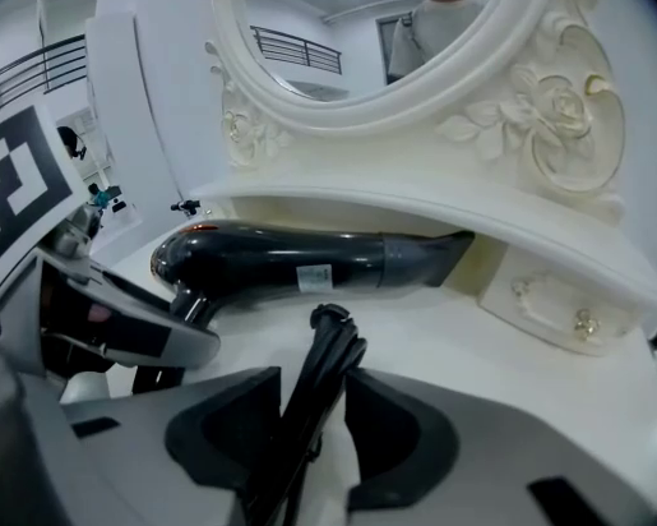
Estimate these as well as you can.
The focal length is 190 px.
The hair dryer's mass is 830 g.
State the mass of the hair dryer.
830 g
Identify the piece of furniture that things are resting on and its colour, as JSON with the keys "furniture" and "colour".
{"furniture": "dressing table", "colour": "white"}
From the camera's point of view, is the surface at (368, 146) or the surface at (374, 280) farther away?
The surface at (368, 146) is more distant.
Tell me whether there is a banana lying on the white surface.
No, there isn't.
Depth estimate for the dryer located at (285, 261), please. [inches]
The dryer located at (285, 261) sits about 5.3 inches away.
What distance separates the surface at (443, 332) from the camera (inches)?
About 5.7 inches from the camera.
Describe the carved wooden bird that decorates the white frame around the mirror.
The decoration on the mirror's frame is a carved flower with leaves, not a bird.
